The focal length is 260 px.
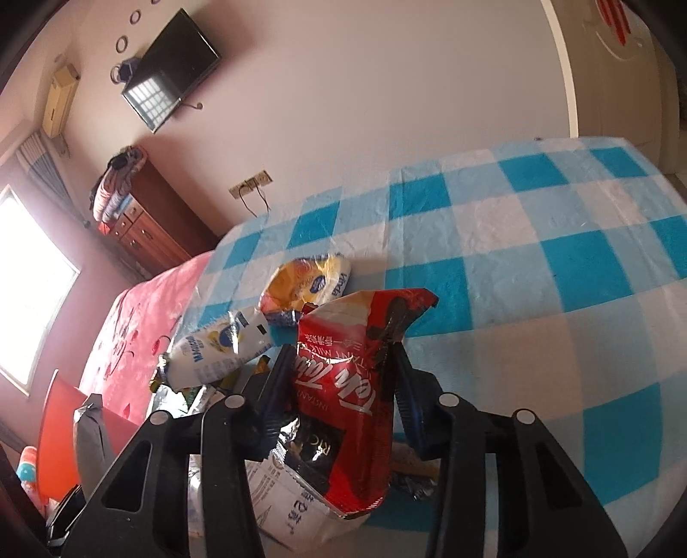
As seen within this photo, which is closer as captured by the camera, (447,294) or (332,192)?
(447,294)

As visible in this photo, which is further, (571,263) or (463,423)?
(571,263)

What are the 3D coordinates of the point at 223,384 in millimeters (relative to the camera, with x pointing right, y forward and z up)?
(-91, 172, -75)

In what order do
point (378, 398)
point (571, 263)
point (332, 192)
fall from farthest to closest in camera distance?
point (332, 192) → point (571, 263) → point (378, 398)

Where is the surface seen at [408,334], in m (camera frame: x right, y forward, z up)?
(0.037, 0.154, -0.030)

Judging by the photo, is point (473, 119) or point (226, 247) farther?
point (473, 119)

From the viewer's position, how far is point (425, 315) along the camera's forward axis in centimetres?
15.5

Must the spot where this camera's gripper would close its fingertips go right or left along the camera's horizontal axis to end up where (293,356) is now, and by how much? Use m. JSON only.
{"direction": "left", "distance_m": 0.022}

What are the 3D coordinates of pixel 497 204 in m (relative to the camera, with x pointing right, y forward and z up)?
(0.118, 0.177, 0.062)

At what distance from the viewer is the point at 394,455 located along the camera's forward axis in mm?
98

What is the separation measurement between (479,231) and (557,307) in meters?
0.080

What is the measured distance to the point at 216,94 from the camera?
1.001 m

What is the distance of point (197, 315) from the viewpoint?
11.28 inches

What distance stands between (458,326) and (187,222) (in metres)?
2.095

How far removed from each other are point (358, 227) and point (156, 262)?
2391 mm

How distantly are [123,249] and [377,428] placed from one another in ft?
9.304

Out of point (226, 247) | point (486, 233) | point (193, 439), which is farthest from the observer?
point (226, 247)

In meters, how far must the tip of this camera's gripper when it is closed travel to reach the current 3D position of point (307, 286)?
0.088

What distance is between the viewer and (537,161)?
0.180 metres

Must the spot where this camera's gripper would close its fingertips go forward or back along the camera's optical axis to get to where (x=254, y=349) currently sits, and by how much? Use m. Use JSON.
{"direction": "forward", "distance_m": 0.052}

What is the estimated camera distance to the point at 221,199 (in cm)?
164.4

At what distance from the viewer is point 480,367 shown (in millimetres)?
121

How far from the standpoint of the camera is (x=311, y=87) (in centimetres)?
96.4

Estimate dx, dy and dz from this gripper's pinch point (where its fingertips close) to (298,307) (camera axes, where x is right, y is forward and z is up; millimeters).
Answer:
(-36, 65, 20)

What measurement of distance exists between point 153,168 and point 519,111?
2.296m

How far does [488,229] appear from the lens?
167 mm

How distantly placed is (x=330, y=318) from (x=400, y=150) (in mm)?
1292
